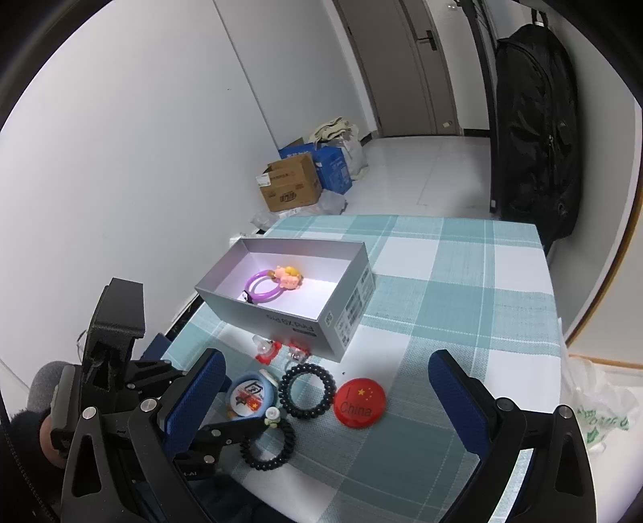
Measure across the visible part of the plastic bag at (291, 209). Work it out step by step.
True size ≈ 50.2 cm
Opposite edges: (252, 219), (345, 198)
Size in pixels = √((345 - 252)² + (219 - 198)²) = 95 px
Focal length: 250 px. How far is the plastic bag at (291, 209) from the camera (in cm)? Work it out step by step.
Distance from the camera = focal length · true size / size in pixels = 250 · 50.2 / 95 = 132.1 cm
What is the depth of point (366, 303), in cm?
25.3
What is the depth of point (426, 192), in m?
1.21
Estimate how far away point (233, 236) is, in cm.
115.1
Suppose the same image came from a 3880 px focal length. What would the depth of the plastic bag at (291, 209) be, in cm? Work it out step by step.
Distance from the camera = focal length · true size / size in pixels = 3880 · 50.2 / 95 = 2050.3 cm
